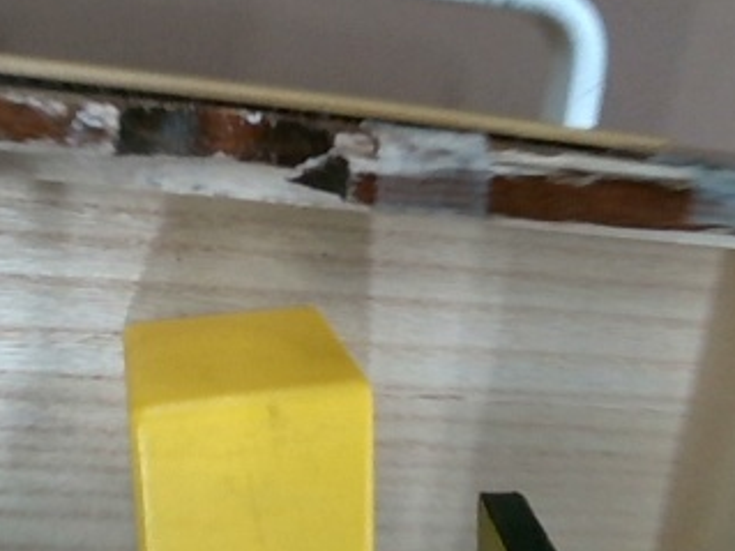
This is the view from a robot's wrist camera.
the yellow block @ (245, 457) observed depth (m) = 0.152
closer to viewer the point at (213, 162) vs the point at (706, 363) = point at (213, 162)
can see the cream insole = no
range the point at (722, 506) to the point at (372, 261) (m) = 0.118
